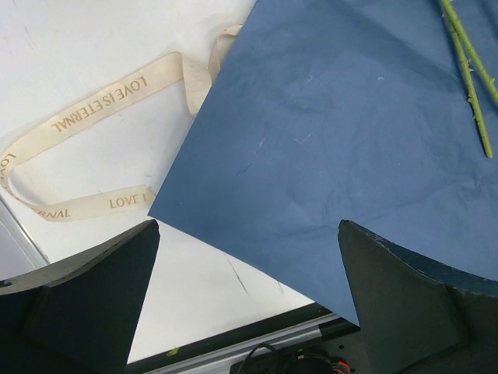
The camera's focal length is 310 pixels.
Tell the distance of the fingers tips to the cream ribbon at x=166, y=70. Round it. 21 cm
